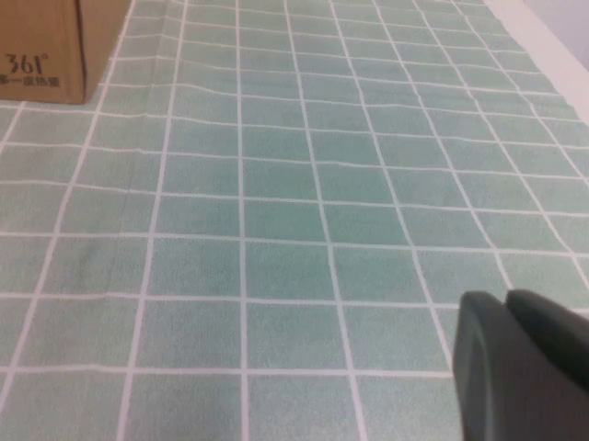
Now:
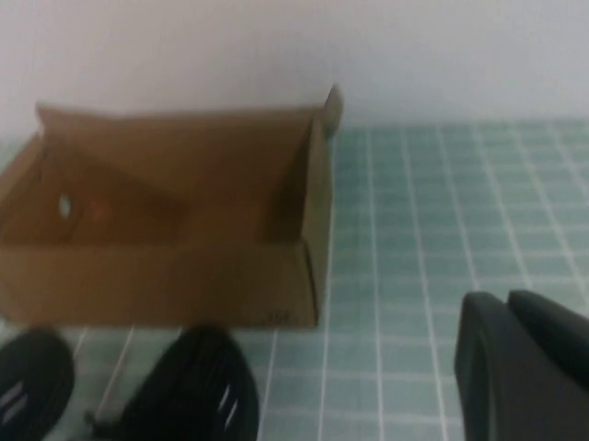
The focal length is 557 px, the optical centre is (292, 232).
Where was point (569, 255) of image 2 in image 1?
[404, 63]
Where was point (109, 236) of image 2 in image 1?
out of view
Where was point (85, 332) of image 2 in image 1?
out of view
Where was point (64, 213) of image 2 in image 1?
out of view
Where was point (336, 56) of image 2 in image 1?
out of view
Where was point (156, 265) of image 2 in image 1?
out of view
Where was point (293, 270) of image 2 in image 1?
out of view
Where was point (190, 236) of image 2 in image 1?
out of view
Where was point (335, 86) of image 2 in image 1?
out of view
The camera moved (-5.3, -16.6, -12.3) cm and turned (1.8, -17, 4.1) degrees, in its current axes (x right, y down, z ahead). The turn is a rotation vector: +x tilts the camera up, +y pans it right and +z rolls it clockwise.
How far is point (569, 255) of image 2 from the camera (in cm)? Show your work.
Same point in image 1: (404, 63)
Lens distortion: small
Without the rotation = (404, 63) rotated by (-1.8, 17, -4.1) degrees = (577, 50)
Shift in y = 50 - 255 = -205 px
Pixels from centre = 50 - 232 = -182 px
Depth = (focal length × move down - pixels from centre × move ahead) / shift = (557 × (-16.6) - (-182) × (-12.3)) / (-205) = (-9246.2 - 2238.6) / (-205) = -11484.8 / (-205) = 56.0 cm
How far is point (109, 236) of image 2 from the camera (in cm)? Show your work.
Same point in image 1: out of view, so can't triangulate
Depth ≈ 67.5 cm
